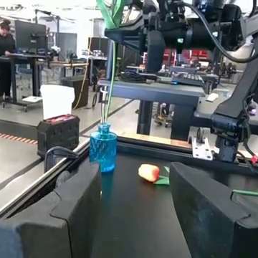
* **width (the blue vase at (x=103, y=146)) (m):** 0.061
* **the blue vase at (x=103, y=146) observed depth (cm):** 52.5
